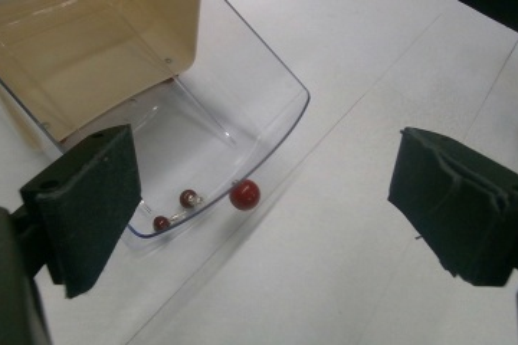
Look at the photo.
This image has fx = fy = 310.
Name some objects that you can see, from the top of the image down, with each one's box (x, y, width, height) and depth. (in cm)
- dark red ball: [230, 180, 30, 30]; 16.7 cm
- dark red ball: [180, 190, 17, 18]; 18.8 cm
- dark red ball: [153, 216, 18, 15]; 17.4 cm

